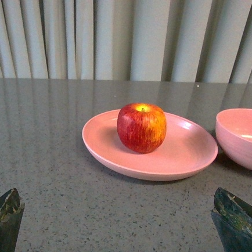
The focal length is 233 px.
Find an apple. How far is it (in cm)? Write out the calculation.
Pixel: (142, 128)
Endpoints: (141, 103), (141, 153)
Apparent size = 153 − 103 = 50 px
True size ≈ 7.2 cm
Depth = focal length × true size / apparent size = 233 × 7.2 / 50 = 33.6 cm
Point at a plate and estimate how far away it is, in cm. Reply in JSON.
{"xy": [179, 157], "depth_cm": 33.3}
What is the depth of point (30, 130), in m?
0.411
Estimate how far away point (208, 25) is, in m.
0.644
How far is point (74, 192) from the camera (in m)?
0.273
